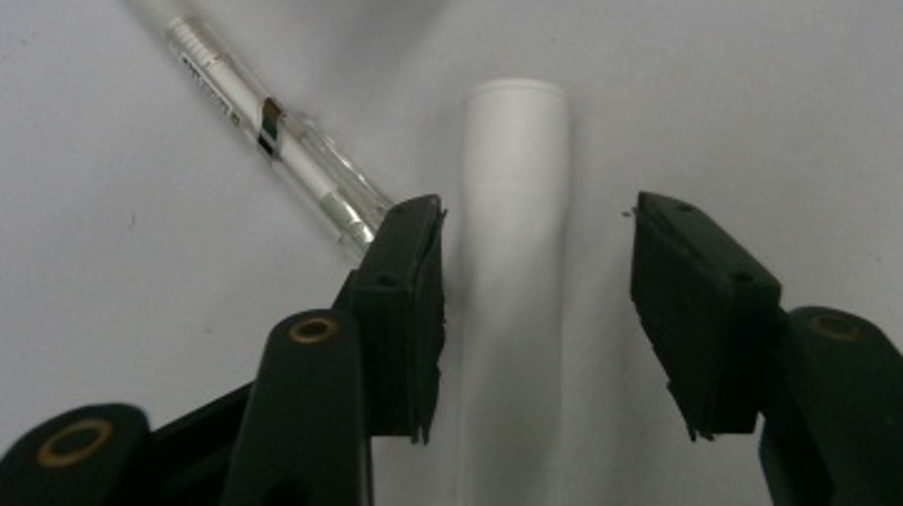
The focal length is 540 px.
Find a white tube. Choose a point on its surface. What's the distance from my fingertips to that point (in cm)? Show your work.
Where the fingertips would meet: at (528, 243), depth ≈ 11.4 cm
White tube: at (517, 270), depth ≈ 11.5 cm
Forward = object depth - fingertip depth = 11.5 - 11.4 = 0.1 cm
Right of the fingertips ≈ -0.2 cm
Down from the fingertips ≈ 0.6 cm
Distance = sqrt(forward^2 + right^2 + down^2) = sqrt(0.1^2 + (-0.2)^2 + 0.6^2) = 0.6 cm
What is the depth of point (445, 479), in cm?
11.8
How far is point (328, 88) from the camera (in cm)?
13.8
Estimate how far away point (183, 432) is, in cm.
6.2
